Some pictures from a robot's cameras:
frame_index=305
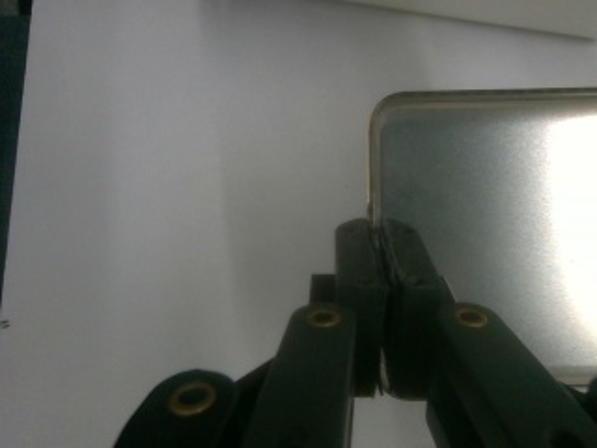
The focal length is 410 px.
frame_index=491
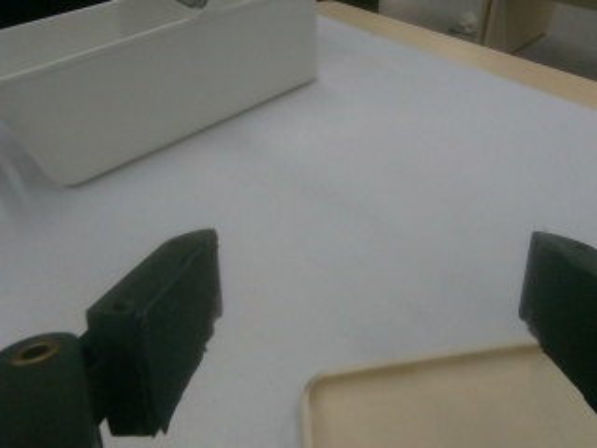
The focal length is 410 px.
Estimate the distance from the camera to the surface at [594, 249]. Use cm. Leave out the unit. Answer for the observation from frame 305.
10.7
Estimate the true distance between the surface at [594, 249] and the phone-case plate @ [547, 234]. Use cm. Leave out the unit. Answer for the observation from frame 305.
1.4
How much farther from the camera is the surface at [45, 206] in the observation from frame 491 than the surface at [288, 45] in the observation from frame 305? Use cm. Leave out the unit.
10.2
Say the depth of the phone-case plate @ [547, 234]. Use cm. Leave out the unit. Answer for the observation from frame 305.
10.9
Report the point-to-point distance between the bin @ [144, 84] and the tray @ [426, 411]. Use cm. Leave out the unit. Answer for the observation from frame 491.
29.6
